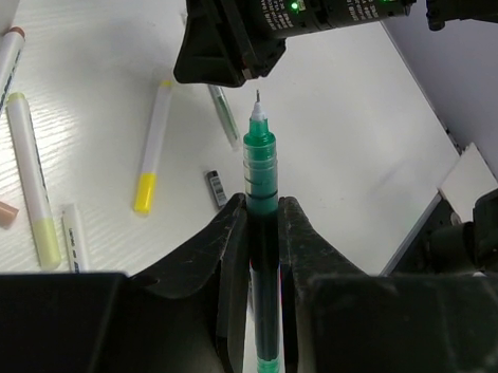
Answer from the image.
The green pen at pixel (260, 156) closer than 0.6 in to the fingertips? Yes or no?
no
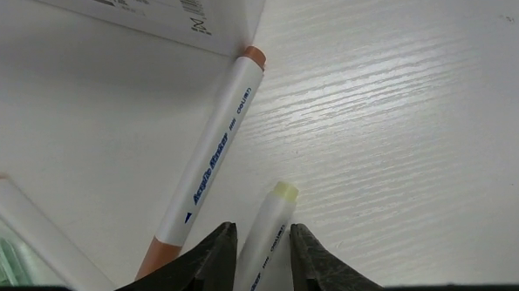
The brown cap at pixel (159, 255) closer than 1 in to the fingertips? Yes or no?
no
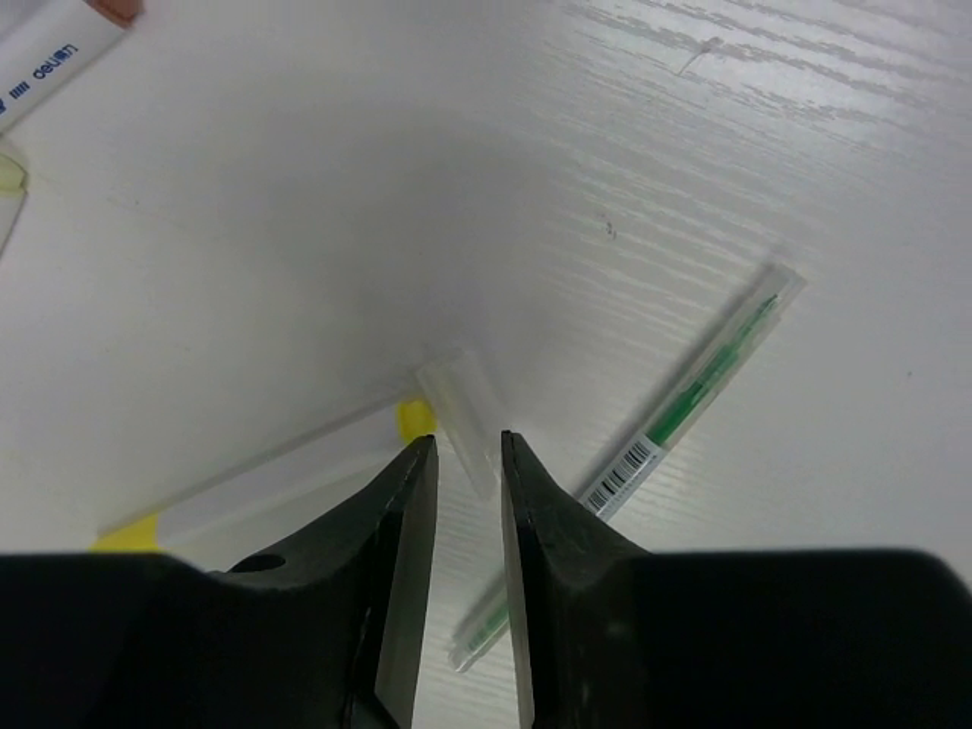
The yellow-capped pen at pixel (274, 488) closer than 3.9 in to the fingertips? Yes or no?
yes
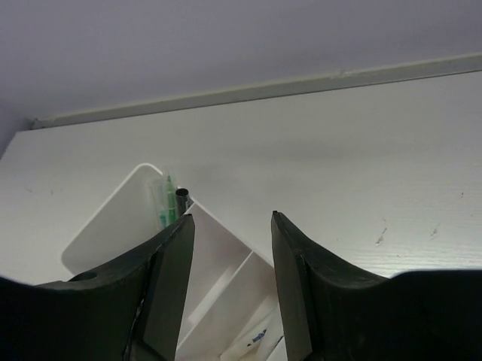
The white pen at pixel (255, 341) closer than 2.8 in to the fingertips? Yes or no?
no
